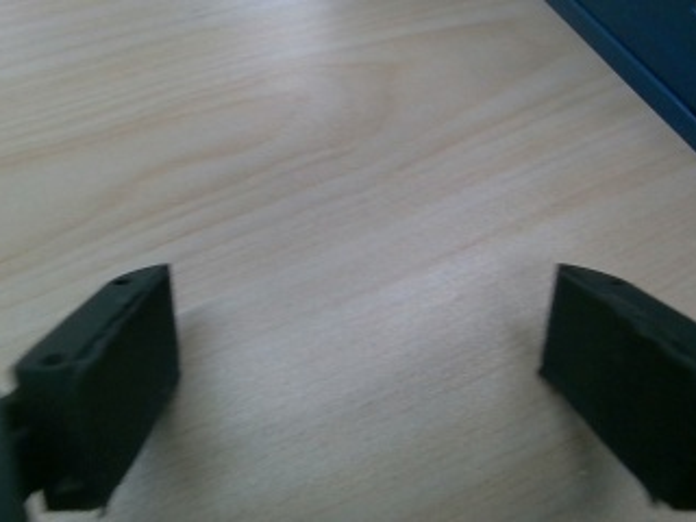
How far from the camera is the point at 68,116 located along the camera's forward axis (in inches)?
5.50

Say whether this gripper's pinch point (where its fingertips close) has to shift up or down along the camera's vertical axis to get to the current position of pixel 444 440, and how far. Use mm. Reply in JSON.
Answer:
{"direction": "down", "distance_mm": 32}

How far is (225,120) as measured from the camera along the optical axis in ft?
0.466

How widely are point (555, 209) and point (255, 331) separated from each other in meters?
0.088

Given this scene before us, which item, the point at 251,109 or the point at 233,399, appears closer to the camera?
the point at 233,399

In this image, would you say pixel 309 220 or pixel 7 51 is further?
pixel 7 51

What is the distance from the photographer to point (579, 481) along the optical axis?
10.2 cm

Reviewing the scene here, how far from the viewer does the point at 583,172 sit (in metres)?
0.140

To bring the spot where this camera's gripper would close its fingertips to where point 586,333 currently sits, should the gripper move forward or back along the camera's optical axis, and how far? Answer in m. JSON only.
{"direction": "back", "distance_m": 0.030}

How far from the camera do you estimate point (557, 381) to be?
10.4cm

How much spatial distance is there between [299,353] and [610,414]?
0.206 ft

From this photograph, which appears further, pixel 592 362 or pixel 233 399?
pixel 233 399

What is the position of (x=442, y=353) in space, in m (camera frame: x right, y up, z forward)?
(0.022, -0.022, 0.113)

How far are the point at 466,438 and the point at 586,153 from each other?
92 mm

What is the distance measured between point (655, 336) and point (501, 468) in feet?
0.157

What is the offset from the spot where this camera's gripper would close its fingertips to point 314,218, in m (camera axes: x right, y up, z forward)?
(-0.011, 0.019, 0.014)

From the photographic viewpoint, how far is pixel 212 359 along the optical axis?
0.109 m

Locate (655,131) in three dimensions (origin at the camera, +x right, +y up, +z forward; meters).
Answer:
(0.093, 0.039, 0.149)

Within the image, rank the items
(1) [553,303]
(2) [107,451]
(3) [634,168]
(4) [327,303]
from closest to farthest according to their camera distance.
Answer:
(2) [107,451] → (1) [553,303] → (4) [327,303] → (3) [634,168]

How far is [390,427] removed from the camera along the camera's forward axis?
10.5 cm

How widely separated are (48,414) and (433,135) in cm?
12.1

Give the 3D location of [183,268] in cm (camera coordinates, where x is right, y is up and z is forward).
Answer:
(-4.2, -0.2, 11.9)

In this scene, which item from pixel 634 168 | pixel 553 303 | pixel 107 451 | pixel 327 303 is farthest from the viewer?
pixel 634 168

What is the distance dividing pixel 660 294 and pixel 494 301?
1.66 inches

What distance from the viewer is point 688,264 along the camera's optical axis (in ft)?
0.420

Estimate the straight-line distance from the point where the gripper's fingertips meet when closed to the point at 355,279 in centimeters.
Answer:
0.7

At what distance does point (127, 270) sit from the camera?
0.387ft
